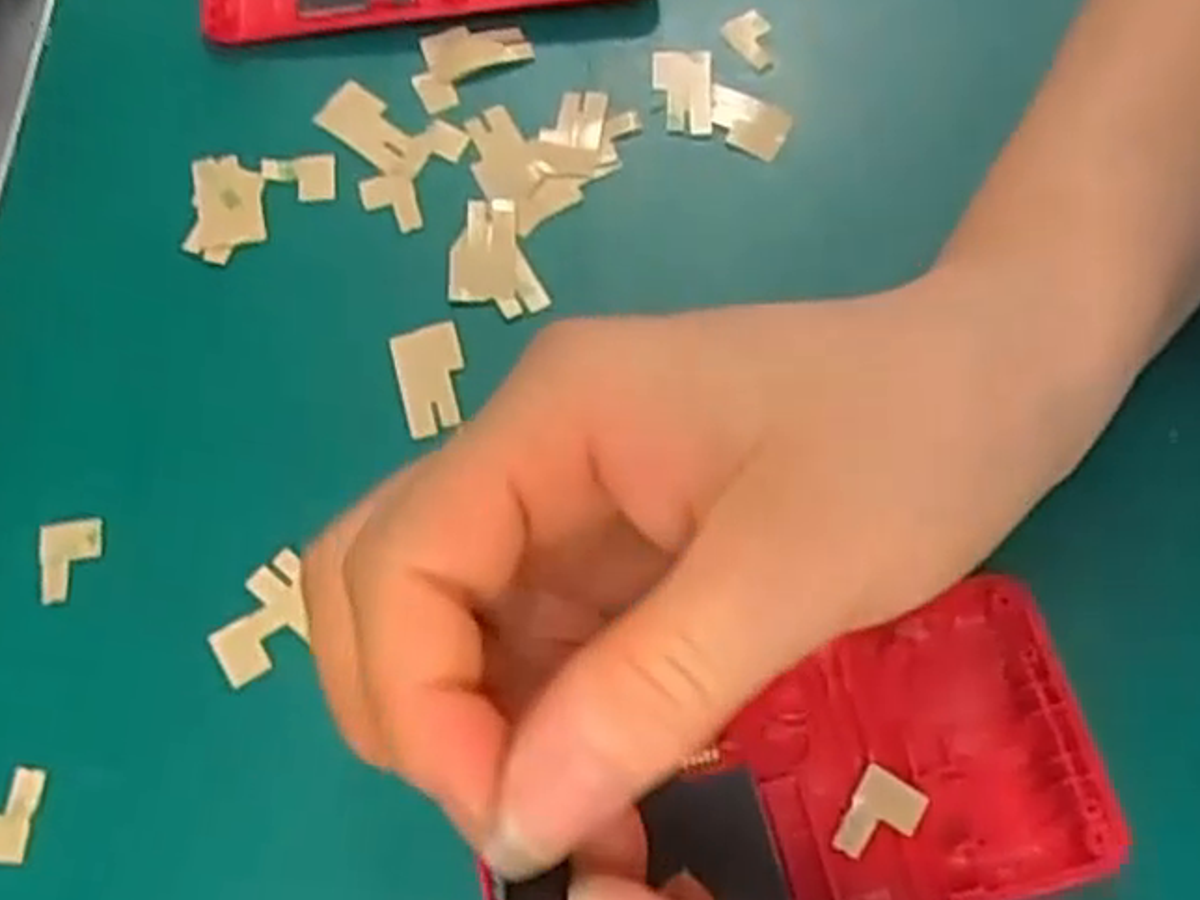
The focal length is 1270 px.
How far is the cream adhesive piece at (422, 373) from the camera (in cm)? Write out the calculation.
Edge pixels: (421, 326), (444, 433)
Physical size ≈ 2.6 cm
Size in the image = √((444 − 421)² + (433 − 326)²) = 109 px
Depth = focal length × physical size / size in the image = 1270 × 2.6 / 109 = 30.3 cm
